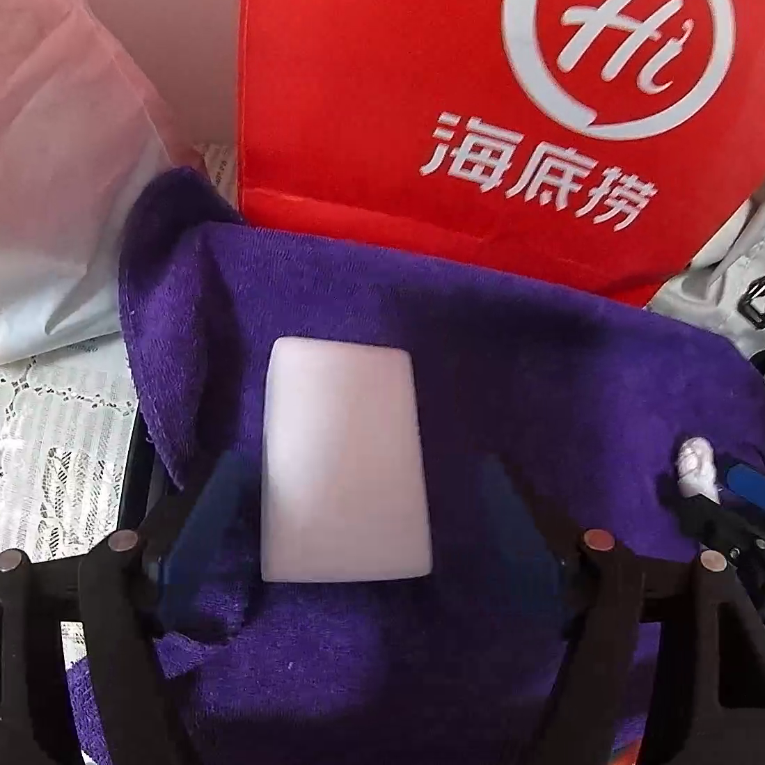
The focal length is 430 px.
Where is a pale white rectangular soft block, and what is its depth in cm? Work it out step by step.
Pixel: (344, 473)
Endpoints: (262, 460), (422, 460)
Span in the image = 422 - 262 = 160 px
Actual span ≈ 5.0 cm
Depth = focal length × actual span / span in the image = 430 × 5.0 / 160 = 13.4 cm
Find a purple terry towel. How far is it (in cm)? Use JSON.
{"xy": [507, 334], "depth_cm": 19.2}
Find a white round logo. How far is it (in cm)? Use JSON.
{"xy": [521, 12], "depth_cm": 8.6}
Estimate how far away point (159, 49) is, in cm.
17.3
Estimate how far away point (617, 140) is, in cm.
11.8
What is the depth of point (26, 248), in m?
0.10
